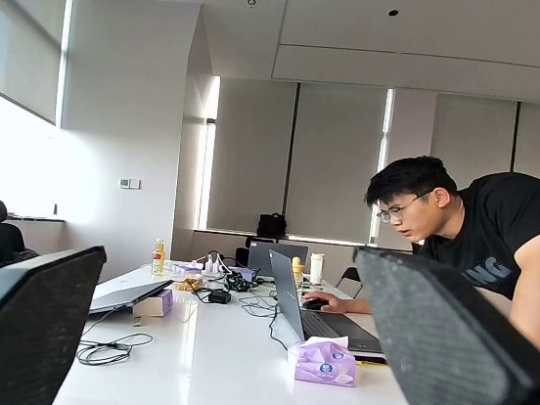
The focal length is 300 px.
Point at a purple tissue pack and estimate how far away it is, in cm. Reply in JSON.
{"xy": [326, 362], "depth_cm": 58.6}
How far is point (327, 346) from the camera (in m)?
0.604
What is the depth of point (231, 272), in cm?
133.1
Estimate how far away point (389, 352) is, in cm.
8.1
